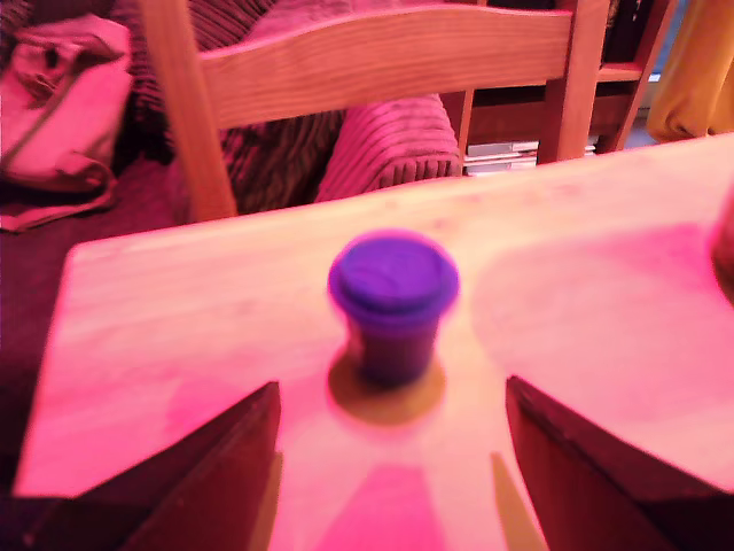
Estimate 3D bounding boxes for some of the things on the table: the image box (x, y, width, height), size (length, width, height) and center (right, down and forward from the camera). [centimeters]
- purple lidded cup: [328, 231, 131, 156], [3.2, 2.7, 4.6], [0.7, 1.5, 15.0] cm

